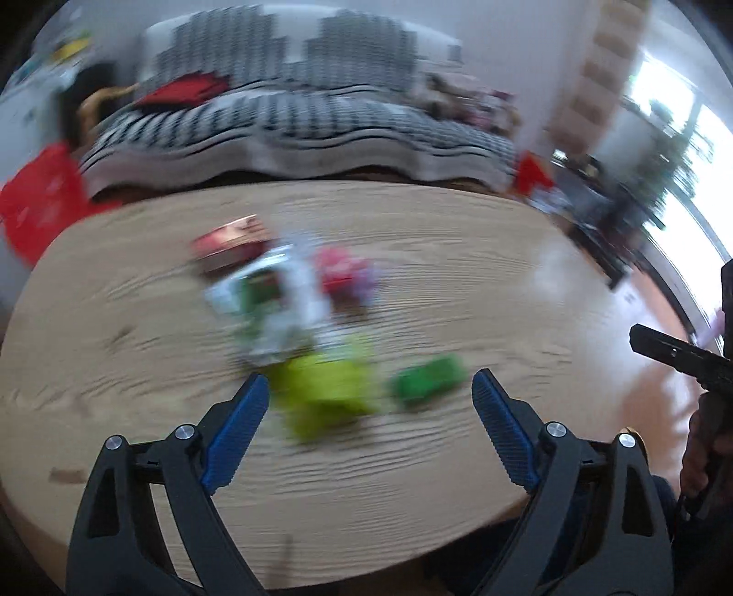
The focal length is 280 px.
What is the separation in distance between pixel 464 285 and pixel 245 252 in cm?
29.2

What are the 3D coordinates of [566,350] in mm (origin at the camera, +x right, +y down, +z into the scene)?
(296, 79, 340)

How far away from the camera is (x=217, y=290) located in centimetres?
28.1

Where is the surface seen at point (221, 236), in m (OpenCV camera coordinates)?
(-0.182, -0.075, 0.313)

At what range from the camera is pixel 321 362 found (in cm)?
21.9

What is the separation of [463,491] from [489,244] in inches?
15.67

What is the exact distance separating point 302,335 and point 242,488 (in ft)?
0.485

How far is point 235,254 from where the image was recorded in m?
0.309

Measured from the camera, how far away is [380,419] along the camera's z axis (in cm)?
24.0

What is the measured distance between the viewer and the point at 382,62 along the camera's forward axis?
3.233 ft

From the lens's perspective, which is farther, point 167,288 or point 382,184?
point 382,184

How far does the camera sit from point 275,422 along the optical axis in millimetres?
219

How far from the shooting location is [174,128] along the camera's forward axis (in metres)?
0.567

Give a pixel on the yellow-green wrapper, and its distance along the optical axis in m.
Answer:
[325,394], 0.202 m

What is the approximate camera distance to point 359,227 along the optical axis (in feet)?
1.358

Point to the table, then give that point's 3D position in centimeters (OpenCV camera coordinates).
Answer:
[138,321], at (-26.1, 2.8, 24.1)

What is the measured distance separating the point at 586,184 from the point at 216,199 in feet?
8.943

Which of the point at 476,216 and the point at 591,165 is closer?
the point at 476,216

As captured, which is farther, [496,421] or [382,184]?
[382,184]
